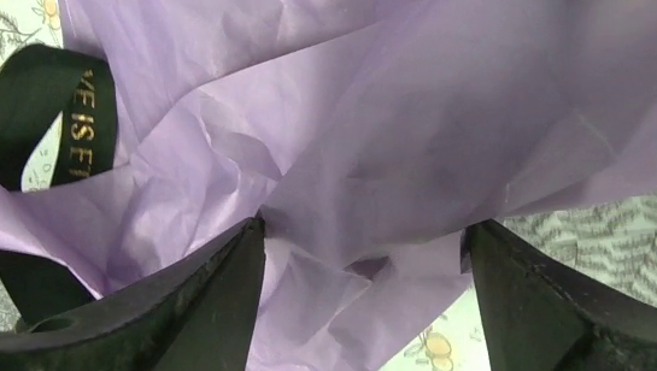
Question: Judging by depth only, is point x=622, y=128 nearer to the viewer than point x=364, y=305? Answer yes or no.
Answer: yes

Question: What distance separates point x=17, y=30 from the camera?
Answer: Maybe 29.3 cm.

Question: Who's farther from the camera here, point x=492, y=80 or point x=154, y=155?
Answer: Point x=154, y=155, it's more distant.

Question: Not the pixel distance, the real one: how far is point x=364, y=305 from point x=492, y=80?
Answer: Just about 7.5 cm.

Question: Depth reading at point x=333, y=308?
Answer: That's 15.7 cm.

